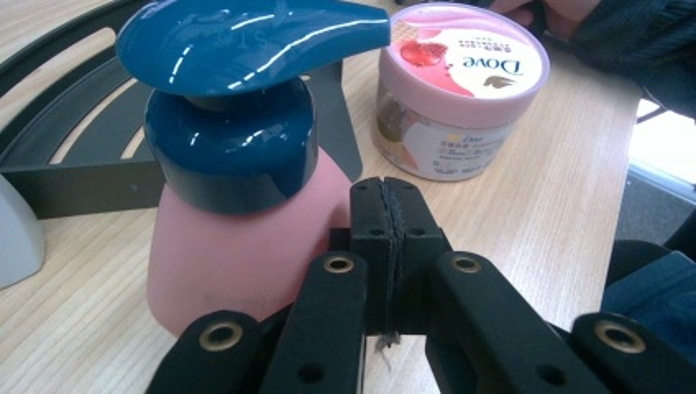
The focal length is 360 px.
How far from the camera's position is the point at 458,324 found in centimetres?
6.3

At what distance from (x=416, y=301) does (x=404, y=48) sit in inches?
6.26

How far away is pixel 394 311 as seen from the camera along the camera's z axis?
0.085 meters

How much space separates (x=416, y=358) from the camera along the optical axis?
0.172 m

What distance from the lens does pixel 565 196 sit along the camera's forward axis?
0.783ft

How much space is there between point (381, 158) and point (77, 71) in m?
0.229

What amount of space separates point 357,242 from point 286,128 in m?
0.029

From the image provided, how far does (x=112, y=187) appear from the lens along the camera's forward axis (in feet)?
0.623

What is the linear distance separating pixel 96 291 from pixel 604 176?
12.82 inches

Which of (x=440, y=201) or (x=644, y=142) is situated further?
(x=644, y=142)

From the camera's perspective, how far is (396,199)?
10.0 centimetres

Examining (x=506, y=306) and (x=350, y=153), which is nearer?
(x=506, y=306)

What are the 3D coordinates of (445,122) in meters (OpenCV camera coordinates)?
(0.053, -0.041, 0.193)

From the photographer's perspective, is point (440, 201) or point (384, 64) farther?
point (440, 201)

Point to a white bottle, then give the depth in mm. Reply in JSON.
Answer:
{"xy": [18, 238], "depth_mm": 164}

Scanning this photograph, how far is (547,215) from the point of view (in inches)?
8.97

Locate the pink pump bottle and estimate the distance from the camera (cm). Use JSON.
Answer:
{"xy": [238, 247], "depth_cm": 9.1}

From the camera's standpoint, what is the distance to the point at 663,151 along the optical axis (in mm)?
1106

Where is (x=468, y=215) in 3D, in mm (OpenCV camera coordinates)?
(75, 11, 223)
